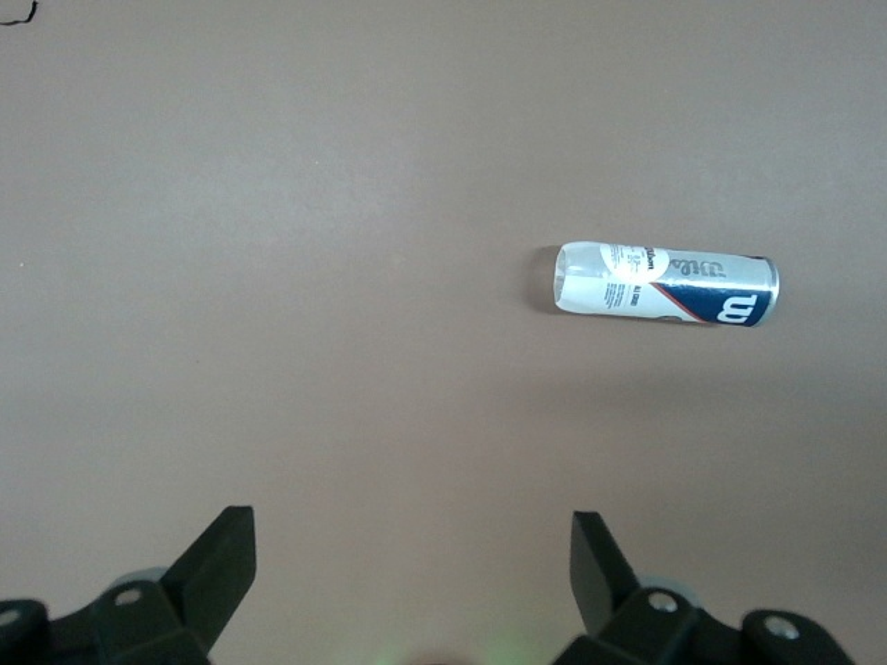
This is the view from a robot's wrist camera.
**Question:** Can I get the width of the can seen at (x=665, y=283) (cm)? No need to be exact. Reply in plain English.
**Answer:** The can seen at (x=665, y=283) is roughly 7 centimetres across.

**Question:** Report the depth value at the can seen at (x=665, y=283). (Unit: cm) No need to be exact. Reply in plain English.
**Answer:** The can seen at (x=665, y=283) sits 53 centimetres from the camera.

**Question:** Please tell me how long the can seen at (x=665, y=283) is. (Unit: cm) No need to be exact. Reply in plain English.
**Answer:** At full length, the can seen at (x=665, y=283) measures close to 22 centimetres.

